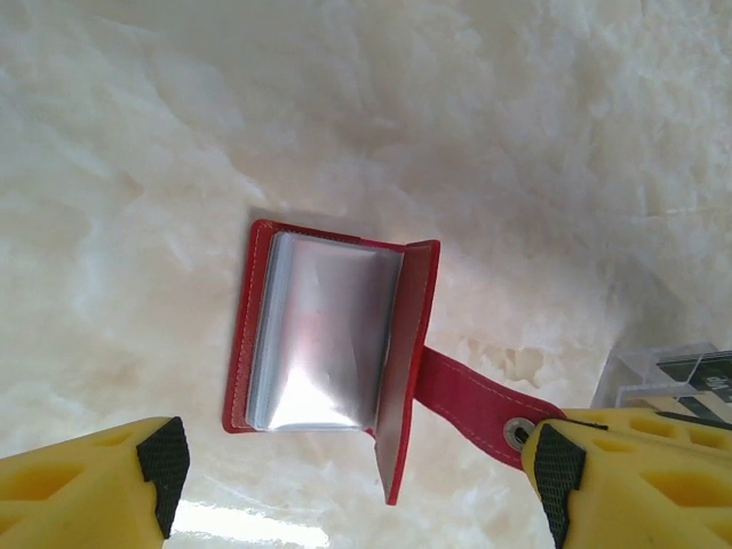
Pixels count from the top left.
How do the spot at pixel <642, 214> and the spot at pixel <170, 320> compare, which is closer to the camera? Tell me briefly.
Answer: The spot at pixel <170, 320>.
